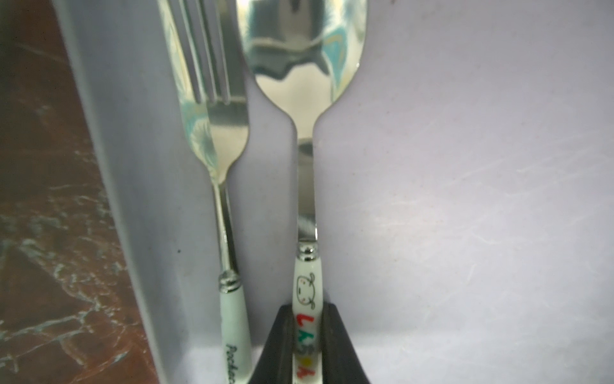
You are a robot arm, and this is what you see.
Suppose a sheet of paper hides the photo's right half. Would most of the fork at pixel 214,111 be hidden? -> no
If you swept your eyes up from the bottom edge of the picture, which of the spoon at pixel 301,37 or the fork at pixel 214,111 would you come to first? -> the fork
